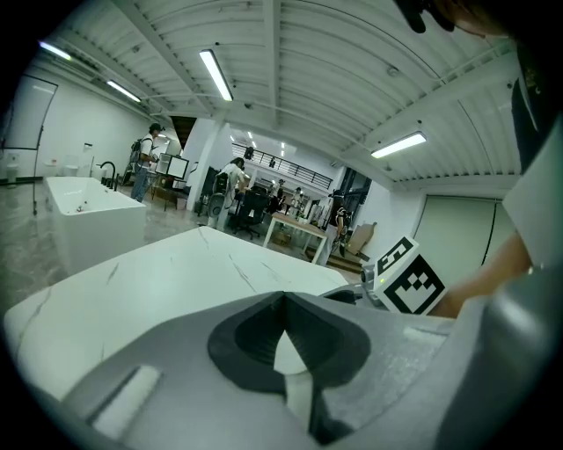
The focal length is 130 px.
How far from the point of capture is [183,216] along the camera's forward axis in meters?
2.48

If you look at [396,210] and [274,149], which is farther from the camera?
[274,149]

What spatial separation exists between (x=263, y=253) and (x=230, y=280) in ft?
0.78

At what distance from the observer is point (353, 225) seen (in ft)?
15.59

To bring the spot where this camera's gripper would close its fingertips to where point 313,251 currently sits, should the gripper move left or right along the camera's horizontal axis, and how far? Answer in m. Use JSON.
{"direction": "right", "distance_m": 0.719}

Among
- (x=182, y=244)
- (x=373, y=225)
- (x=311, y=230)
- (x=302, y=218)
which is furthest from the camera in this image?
(x=373, y=225)

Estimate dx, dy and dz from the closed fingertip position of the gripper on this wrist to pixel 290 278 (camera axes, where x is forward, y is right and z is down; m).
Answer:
(0.317, 0.015, 0.121)

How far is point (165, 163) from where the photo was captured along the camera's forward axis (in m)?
2.13

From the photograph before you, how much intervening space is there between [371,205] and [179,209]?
18.759ft

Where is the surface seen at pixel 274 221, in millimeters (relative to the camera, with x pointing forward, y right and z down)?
(2078, -153, -66)

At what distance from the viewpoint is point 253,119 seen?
274.0 cm

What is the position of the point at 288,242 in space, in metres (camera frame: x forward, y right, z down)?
(3.233, 0.128, 0.395)

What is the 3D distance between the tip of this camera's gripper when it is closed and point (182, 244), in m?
0.40

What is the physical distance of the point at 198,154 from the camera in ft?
10.72

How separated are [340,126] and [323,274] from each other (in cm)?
290.8

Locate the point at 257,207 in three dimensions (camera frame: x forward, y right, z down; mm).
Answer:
(2737, -555, -384)

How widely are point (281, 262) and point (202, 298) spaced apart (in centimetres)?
33.7

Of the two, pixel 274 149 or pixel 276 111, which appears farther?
pixel 274 149

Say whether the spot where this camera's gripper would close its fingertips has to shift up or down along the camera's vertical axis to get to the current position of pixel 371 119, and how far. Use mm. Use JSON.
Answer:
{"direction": "up", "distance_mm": 1842}

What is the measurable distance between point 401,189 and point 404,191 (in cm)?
11.5

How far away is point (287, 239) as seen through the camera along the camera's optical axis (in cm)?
317.9

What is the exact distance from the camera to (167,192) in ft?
9.27

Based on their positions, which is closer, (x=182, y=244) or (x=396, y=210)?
(x=182, y=244)

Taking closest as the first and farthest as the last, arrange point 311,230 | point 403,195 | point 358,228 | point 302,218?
point 311,230 → point 302,218 → point 403,195 → point 358,228

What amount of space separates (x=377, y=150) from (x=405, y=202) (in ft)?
6.23

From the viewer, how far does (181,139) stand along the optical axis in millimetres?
3567

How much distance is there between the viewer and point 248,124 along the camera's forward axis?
277.7 centimetres
